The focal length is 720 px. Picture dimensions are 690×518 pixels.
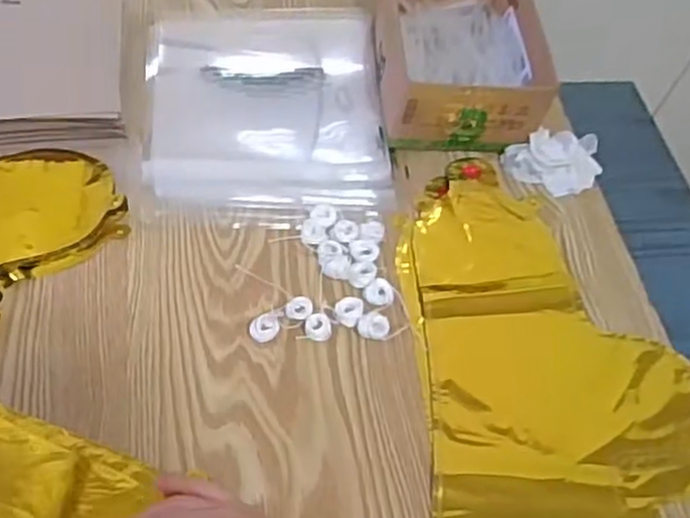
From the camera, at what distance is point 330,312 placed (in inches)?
21.19

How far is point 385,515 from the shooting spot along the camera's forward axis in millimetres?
457

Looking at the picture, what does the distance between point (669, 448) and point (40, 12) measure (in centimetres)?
63.8

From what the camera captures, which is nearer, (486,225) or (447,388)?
(447,388)

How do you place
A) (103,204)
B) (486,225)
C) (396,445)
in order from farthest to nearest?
1. (486,225)
2. (103,204)
3. (396,445)

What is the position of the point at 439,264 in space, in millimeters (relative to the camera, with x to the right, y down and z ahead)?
(71, 7, 593)

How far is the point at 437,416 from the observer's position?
0.506m

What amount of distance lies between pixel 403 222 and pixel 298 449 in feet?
0.738

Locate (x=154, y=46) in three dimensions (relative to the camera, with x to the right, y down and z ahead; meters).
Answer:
(-0.183, -0.199, 0.685)

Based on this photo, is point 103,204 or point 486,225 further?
point 486,225

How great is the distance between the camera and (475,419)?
1.669 ft

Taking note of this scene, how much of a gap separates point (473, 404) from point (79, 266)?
310 millimetres

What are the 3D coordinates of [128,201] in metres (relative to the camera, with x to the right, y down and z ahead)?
(-0.179, -0.047, 0.576)

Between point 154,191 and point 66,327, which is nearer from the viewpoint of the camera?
point 66,327

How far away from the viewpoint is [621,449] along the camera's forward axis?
1.705 feet

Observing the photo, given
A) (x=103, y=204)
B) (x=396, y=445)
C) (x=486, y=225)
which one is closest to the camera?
(x=396, y=445)

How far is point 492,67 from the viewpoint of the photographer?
0.693 metres

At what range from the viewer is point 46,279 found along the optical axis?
519 mm

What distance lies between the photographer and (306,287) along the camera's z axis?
55.5 cm

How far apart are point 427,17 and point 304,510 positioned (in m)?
0.484

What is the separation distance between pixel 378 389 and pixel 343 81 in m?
0.320

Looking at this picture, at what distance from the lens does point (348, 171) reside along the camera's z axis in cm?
64.4

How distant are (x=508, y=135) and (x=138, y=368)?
1.232 ft
